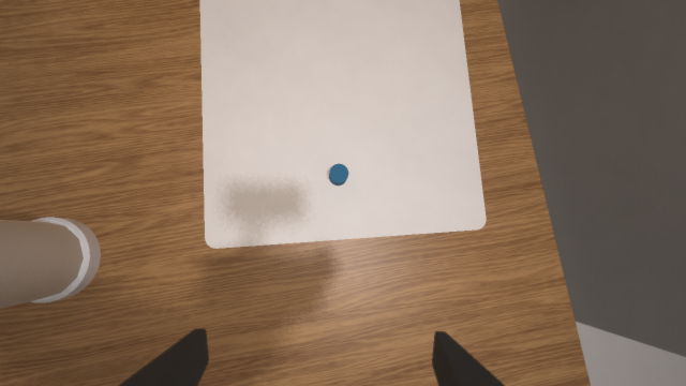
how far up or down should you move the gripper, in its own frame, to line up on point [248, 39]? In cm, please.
14.7 cm up
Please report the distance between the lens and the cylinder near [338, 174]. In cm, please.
roughly 39.4 cm
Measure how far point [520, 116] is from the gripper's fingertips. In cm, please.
roughly 43.6 cm
